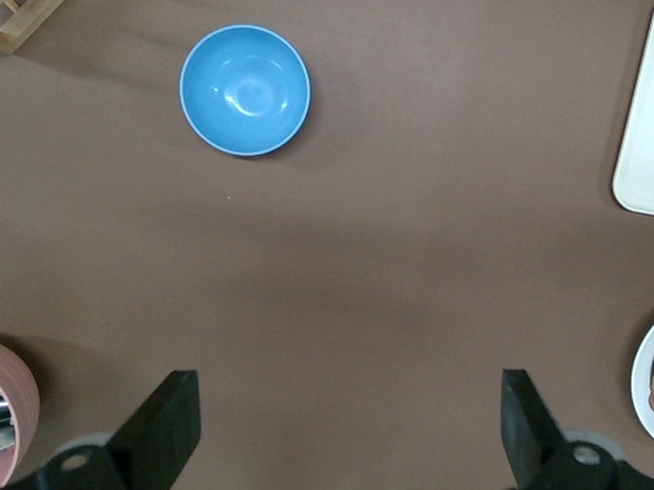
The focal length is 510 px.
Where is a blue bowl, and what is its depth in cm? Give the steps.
Position in the image: (243, 75)
Edge pixels: (245, 25), (245, 155)
Size in the image = 155 - 25 = 130 px
True size ~ 13.6 cm
Depth = focal length * true size / size in the image = 510 * 13.6 / 130 = 53.4 cm
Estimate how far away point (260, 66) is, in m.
0.559
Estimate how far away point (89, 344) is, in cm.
60.5
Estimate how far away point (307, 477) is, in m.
0.637
